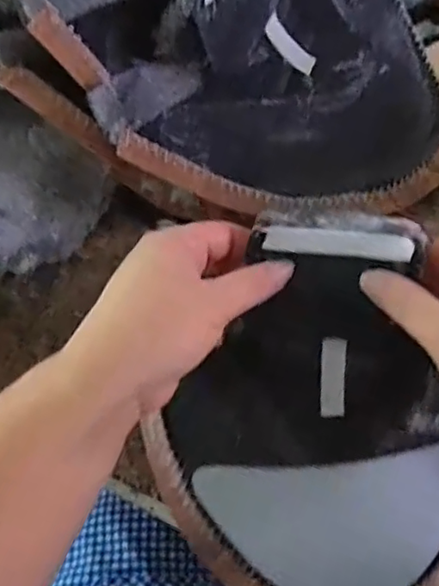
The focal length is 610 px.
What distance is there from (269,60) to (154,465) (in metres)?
0.26

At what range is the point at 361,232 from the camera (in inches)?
11.83

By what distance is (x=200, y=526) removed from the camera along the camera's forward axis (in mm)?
330

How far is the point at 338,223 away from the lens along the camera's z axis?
1.011 ft

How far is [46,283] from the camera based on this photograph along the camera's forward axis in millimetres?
400

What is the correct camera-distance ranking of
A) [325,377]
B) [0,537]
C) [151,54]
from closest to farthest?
[0,537]
[325,377]
[151,54]

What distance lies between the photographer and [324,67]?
0.41 metres

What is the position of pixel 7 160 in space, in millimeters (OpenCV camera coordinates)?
(-130, -81, 391)

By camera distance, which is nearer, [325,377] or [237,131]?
[325,377]

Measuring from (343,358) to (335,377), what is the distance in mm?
11

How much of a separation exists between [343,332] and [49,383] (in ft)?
0.49

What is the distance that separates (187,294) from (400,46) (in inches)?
10.46

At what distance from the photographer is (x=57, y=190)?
39.7 centimetres

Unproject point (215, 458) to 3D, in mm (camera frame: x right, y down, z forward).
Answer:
(-2, 90, 333)

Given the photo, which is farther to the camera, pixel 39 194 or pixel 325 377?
pixel 39 194

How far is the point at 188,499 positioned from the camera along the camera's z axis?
0.33 metres

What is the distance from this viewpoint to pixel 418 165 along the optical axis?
1.305ft

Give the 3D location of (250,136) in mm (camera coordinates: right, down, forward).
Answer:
(20, -98, 389)

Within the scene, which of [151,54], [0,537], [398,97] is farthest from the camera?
[398,97]

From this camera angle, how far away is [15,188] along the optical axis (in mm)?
393

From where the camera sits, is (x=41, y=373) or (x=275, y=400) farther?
(x=275, y=400)

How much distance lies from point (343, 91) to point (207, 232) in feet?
0.54

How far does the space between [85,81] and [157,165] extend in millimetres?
58
